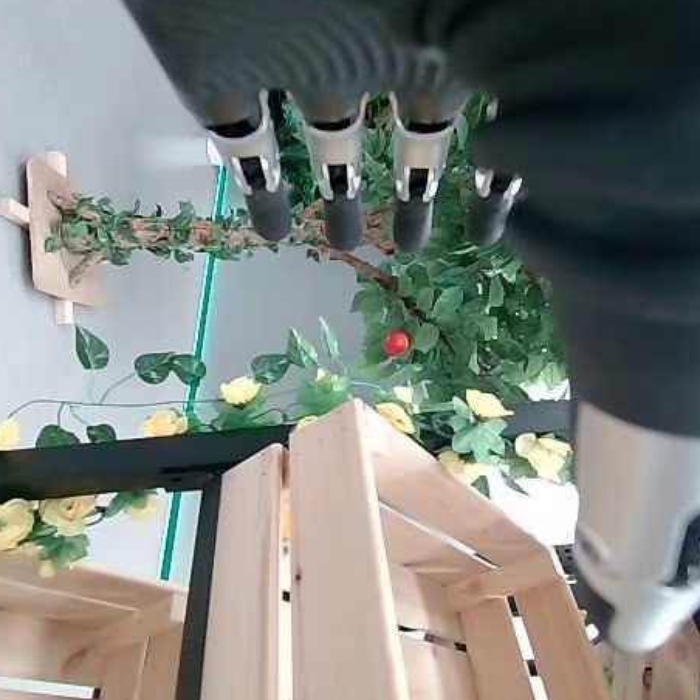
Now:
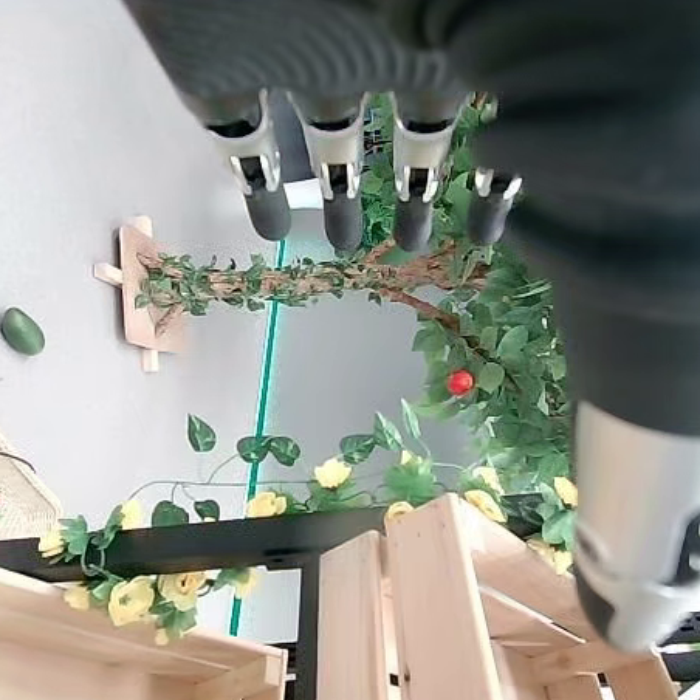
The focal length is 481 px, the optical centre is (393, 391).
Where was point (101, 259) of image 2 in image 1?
[4, 194]
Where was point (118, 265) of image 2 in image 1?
[25, 203]
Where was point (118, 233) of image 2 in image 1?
[25, 167]
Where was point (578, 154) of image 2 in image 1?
on the gripper
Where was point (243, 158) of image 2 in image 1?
on the gripper
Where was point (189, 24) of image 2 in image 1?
on the gripper
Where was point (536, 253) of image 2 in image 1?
on the gripper
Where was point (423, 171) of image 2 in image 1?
on the gripper
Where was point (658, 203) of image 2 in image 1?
on the gripper
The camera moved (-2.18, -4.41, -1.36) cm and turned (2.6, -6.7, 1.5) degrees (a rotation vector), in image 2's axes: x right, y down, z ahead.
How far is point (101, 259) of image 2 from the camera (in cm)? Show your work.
In image 1: (4, 194)
Lens distortion: small
Without the rotation = (4, 194) rotated by (-2.6, 6.7, -1.5) degrees = (90, 242)
Disparity in y = 242 - 259 = -17 px
Pixels from centre = 242 - 391 = -149 px
Depth = (focal length * move down - pixels from centre * move ahead) / disparity = (481 * (-4.41) - (-149) * (-1.36)) / (-17) = (-2121.21 - 202.64) / (-17) = -2323.85 / (-17) = 136.7 cm
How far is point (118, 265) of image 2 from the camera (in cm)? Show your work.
In image 1: (25, 203)
Lens distortion: small
Without the rotation = (25, 203) rotated by (-2.6, 6.7, -1.5) degrees = (108, 249)
Disparity in y = 249 - 265 = -16 px
Pixels from centre = 249 - 391 = -142 px
Depth = (focal length * move down - pixels from centre * move ahead) / disparity = (481 * (-4.41) - (-142) * (-1.36)) / (-16) = (-2121.21 - 193.12) / (-16) = -2314.33 / (-16) = 144.6 cm
